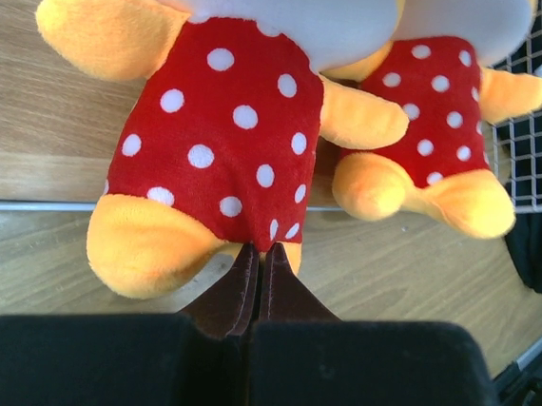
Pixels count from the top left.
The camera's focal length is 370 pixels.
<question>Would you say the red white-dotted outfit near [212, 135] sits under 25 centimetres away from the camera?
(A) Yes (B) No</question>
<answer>A</answer>
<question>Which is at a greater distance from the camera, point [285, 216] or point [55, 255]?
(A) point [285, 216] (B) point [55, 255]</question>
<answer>B</answer>
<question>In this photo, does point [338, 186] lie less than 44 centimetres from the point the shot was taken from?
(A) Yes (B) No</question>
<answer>A</answer>
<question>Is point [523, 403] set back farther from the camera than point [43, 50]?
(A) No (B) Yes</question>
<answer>B</answer>
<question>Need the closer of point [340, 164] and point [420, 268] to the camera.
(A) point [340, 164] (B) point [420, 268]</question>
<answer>A</answer>
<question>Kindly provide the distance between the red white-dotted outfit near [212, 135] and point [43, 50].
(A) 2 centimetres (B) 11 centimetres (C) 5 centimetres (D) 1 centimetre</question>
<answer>B</answer>
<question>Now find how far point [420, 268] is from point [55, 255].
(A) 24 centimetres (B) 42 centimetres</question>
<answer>A</answer>
